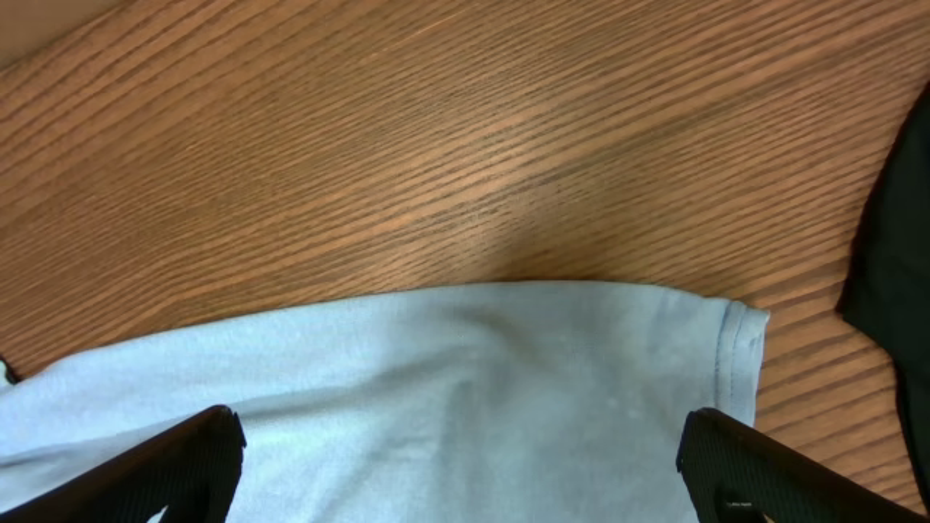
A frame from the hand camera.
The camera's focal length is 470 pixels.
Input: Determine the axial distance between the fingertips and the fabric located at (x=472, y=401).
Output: 10.6 cm.
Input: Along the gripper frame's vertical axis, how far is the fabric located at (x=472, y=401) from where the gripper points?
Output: 8.5 cm down.
